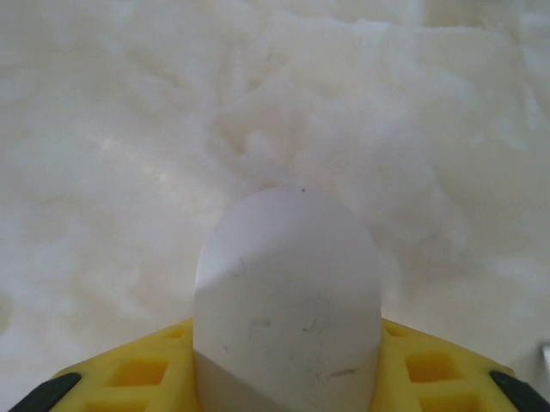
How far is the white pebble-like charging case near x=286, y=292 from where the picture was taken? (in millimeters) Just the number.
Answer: 70
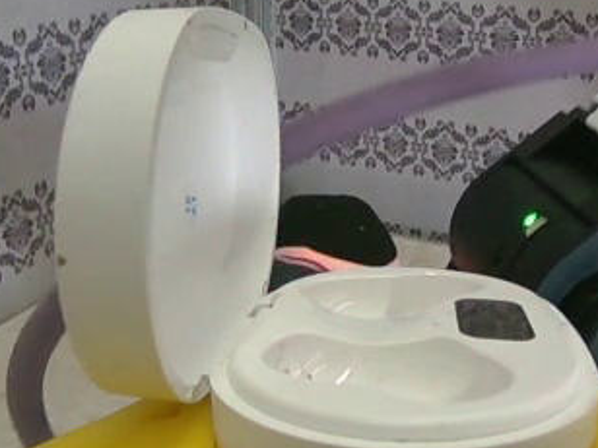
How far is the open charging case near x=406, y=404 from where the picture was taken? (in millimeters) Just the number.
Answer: 67
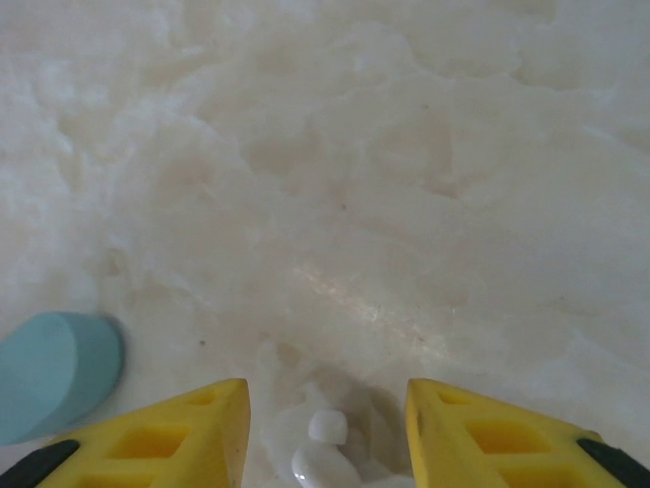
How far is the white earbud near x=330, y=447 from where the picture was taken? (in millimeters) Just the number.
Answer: 126
